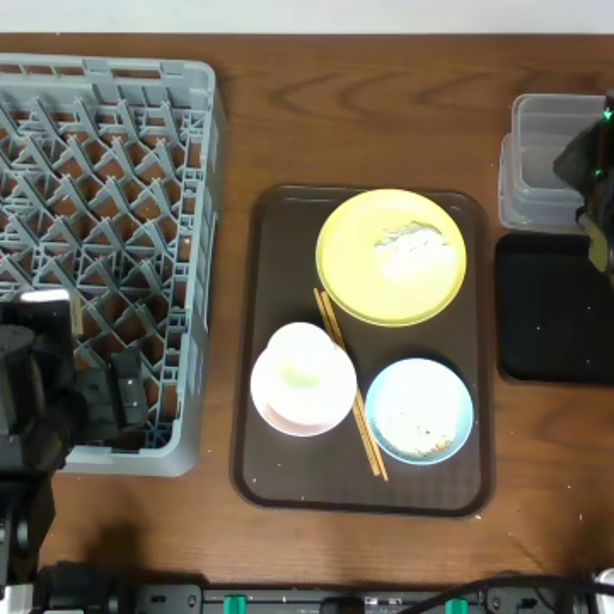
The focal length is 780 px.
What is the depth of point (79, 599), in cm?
67.9
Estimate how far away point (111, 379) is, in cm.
63.3
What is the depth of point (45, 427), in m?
0.58
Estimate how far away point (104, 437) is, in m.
0.65
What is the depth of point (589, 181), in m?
0.70
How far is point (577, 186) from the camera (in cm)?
74.1
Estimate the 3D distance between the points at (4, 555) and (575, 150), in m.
0.59
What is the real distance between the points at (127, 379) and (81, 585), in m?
0.20
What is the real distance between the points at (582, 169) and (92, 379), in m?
0.48
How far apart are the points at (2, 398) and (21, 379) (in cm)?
2.4
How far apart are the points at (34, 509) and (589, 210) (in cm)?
48.7
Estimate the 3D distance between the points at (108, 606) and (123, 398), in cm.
19.7
